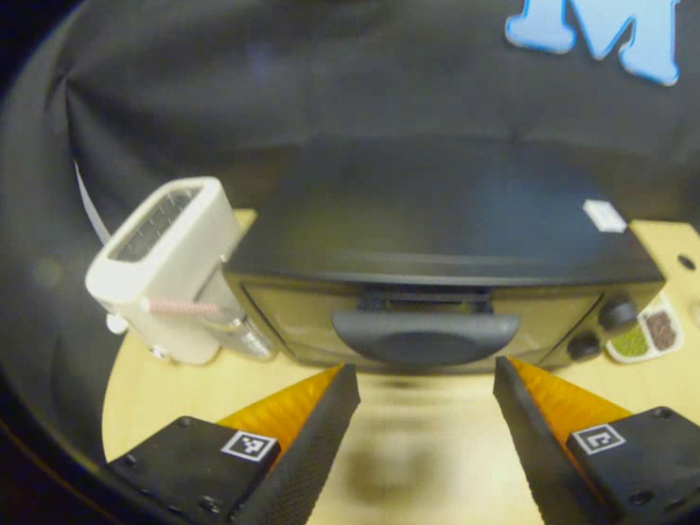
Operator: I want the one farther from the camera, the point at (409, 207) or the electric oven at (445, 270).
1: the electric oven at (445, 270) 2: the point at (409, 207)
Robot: 2
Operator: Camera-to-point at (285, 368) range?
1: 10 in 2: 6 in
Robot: 1
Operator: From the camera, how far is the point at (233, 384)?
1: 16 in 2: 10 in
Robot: 2
